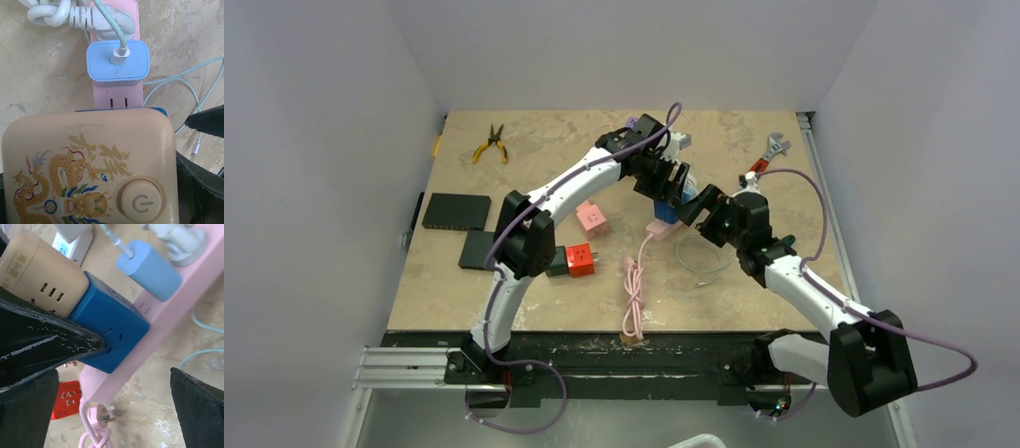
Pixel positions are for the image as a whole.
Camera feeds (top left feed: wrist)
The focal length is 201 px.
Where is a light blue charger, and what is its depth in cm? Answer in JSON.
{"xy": [117, 62], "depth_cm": 13.2}
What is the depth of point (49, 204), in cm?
6.4
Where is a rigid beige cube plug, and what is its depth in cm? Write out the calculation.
Location: (88, 158)
Edge pixels: (3, 174), (176, 164)
Size in pixels = √((176 - 3)² + (174 - 164)²) = 173 px
True size ≈ 5.8 cm
Distance = focal length × true size / size in pixels = 201 × 5.8 / 173 = 6.7 cm
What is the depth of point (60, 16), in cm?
14.1
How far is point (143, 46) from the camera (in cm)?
13.4
